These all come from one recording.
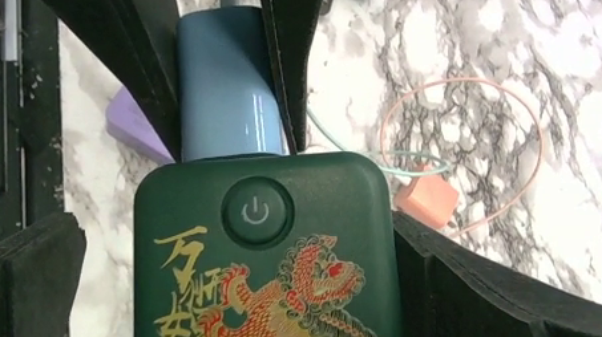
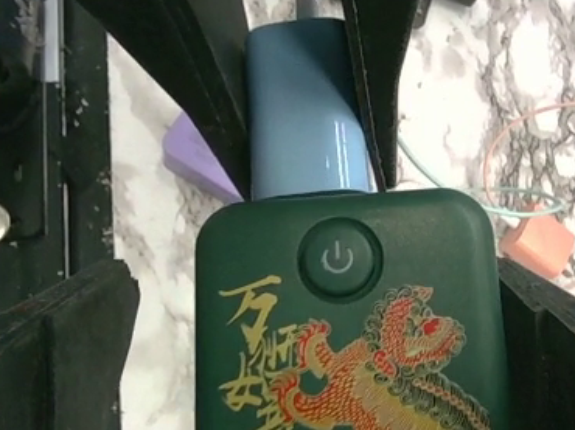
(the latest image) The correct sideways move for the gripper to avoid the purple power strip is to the right.
